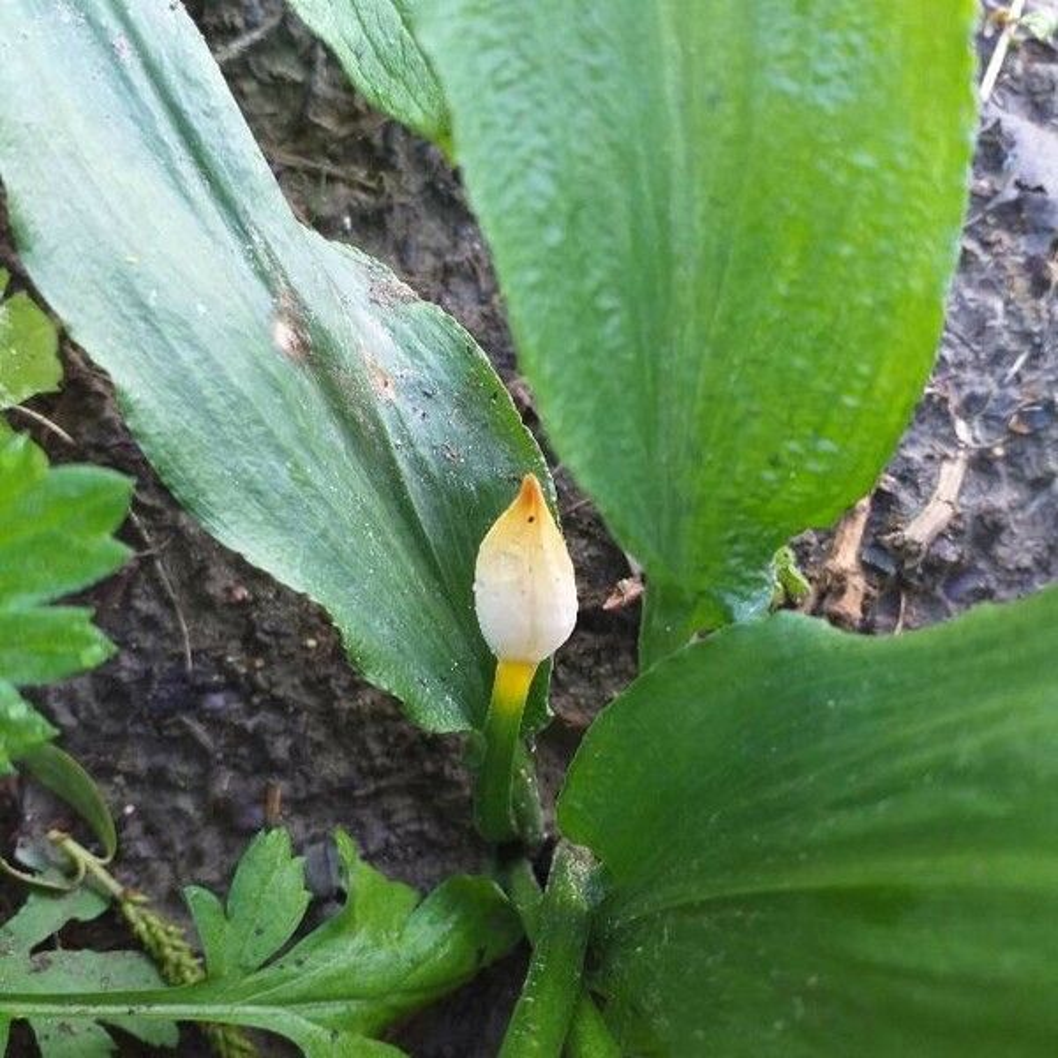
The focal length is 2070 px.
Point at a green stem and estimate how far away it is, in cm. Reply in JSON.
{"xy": [501, 752], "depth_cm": 27.6}
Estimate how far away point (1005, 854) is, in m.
0.214
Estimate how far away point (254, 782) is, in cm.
30.0
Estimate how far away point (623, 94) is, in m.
0.234
